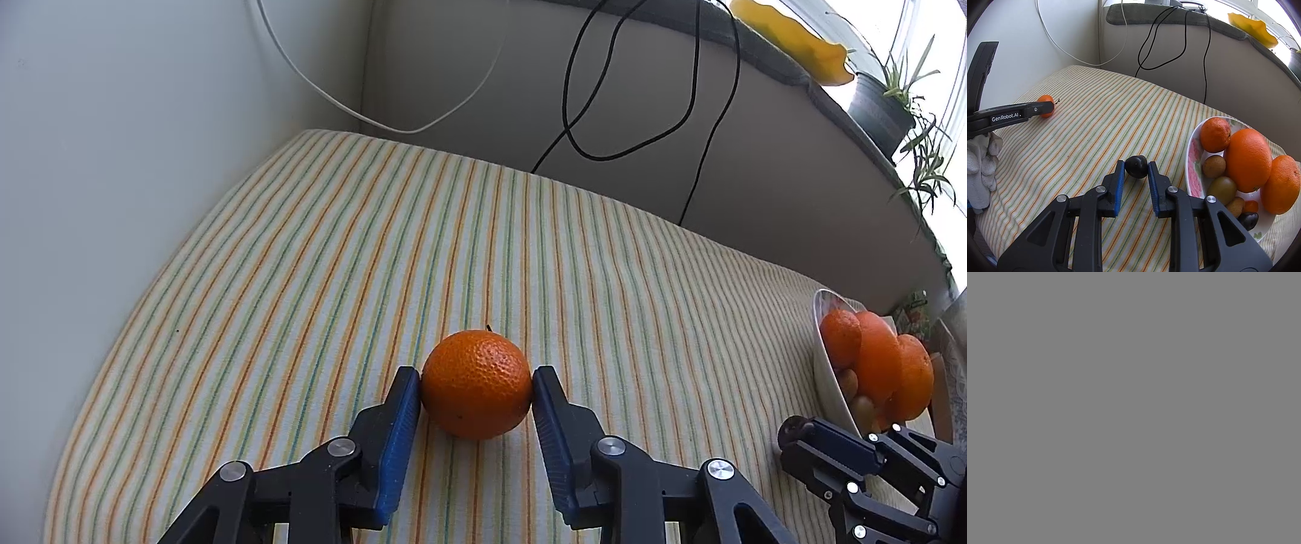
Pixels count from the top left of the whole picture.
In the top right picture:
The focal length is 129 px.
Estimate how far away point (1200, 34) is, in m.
0.230
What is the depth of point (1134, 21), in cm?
28.2
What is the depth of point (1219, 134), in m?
0.108
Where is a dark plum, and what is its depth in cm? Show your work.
Location: (1135, 169)
Endpoints: (1134, 155), (1137, 178)
Apparent size = sqrt((1137 - 1134)**2 + (178 - 155)**2) = 23 px
Actual size ~ 2.2 cm
Distance from the camera = focal length * actual size / apparent size = 129 * 2.2 / 23 = 12.3 cm
